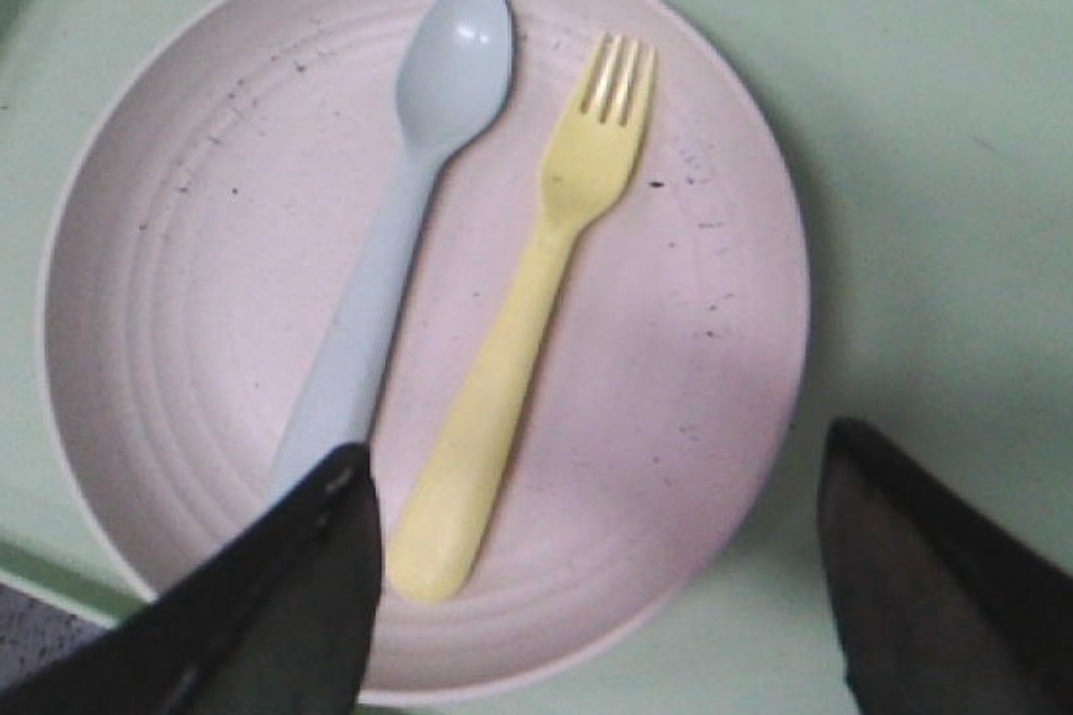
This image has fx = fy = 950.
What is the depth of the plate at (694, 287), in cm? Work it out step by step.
Actual span ≈ 19.4 cm
Edge pixels: (93, 142), (767, 470)
Span in the image = √((767 − 93)² + (470 − 142)²) = 750 px
Depth = focal length × actual span / span in the image = 950 × 19.4 / 750 = 24.6 cm
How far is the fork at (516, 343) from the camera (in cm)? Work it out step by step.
Actual span ≈ 15.9 cm
Edge pixels: (414, 599), (637, 41)
Span in the image = √((637 − 414)² + (599 − 41)²) = 601 px
Depth = focal length × actual span / span in the image = 950 × 15.9 / 601 = 25.1 cm
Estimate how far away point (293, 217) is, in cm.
27.3
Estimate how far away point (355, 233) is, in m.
0.271
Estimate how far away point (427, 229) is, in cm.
26.8
